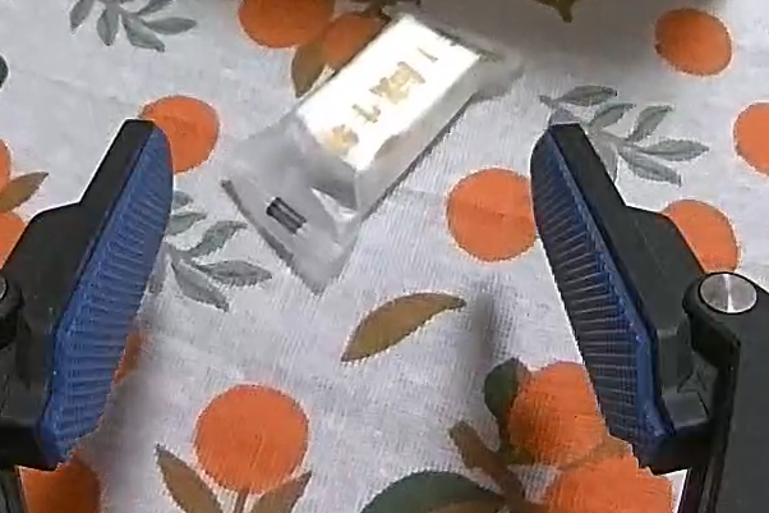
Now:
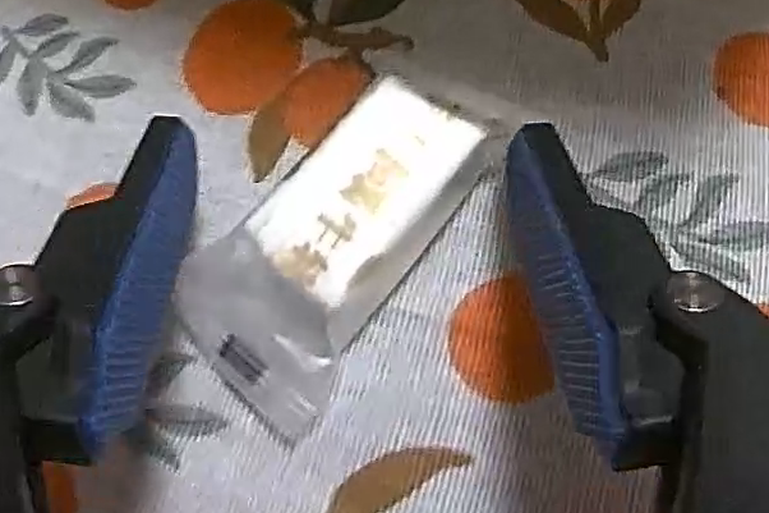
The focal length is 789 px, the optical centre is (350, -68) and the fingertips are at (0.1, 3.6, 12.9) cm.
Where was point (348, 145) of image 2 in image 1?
[374, 61]
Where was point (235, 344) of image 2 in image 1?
[280, 204]
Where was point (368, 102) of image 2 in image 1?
[387, 35]
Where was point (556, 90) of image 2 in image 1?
[531, 38]
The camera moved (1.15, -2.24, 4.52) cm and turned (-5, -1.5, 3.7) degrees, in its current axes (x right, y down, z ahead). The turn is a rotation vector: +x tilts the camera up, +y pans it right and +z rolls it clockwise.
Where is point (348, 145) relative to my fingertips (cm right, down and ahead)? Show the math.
Match in image 1: (374, 61)
Lens distortion: small
Corrected for the turn = (374, 61) rotated by (5, 1.5, -3.7) degrees = (400, -11)
Disparity in y = -11 − 145 = -156 px
Pixels from centre = -11 − (-68) = 57 px
Depth = (focal length × move down − pixels from centre × move ahead) / disparity = (789 × (-2.24) − 57 × 4.52) / (-156) = (-1767.36 − 257.64) / (-156) = -2025 / (-156) = 13.0 cm
Right of the camera = (x − centre x) × depth / focal length = (348 − 350) × 13.0 / 789 = 0.0 cm
Down from the camera = (y − centre y) × depth / focal length = (145 − (-68)) × 13.0 / 789 = 3.5 cm
Offset = (right, down, depth) − fingertips = (0.0, 3.5, 13.0) − (0.1, 3.6, 12.9) = (-0.1, -0.1, 0.1) cm
Between the fingers? yes
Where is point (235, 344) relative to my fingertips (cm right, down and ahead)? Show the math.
Match in image 1: (280, 204)
Lens distortion: too large to triangulate
Estimated depth ≈ 11.7 cm
Right of the camera ≈ -1.9 cm
Down from the camera ≈ 6.8 cm
Offset = (right, down, depth) − fingertips = (-1.9, 6.8, 11.7) − (0.1, 3.6, 12.9) = (-2.0, 3.2, -1.2) cm
Between the fingers? no
